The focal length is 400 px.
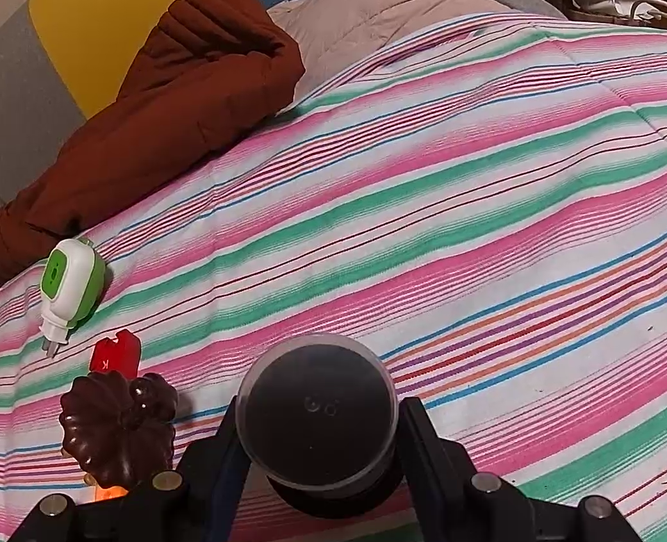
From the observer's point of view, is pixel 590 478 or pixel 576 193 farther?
pixel 576 193

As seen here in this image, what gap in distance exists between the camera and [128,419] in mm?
157

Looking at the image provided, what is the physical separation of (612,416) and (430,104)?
24.4 centimetres

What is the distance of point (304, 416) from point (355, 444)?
0.051 feet

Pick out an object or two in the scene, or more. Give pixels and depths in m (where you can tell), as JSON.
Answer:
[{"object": "clear lid", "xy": [318, 412]}, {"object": "dark brown toy", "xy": [119, 425], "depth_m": 0.153}]

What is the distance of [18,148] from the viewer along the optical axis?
28.05 inches

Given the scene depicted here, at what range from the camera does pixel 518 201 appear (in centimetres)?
20.4

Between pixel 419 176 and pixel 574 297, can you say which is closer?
pixel 574 297

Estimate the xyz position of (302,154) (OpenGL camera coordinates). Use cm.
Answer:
(-2.3, 8.8, -28.6)

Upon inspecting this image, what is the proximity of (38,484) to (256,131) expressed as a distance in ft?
1.089

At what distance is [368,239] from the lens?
8.76 inches

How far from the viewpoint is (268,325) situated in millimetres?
210

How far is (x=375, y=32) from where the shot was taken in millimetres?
401

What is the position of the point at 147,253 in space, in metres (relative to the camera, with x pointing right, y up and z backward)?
(-0.144, 0.016, -0.282)

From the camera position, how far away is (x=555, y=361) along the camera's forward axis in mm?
150

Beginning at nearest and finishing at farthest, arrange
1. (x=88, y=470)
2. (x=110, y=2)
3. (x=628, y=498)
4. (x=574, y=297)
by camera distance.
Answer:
(x=628, y=498), (x=88, y=470), (x=574, y=297), (x=110, y=2)

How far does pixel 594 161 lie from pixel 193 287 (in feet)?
0.888

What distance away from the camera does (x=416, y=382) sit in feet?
0.544
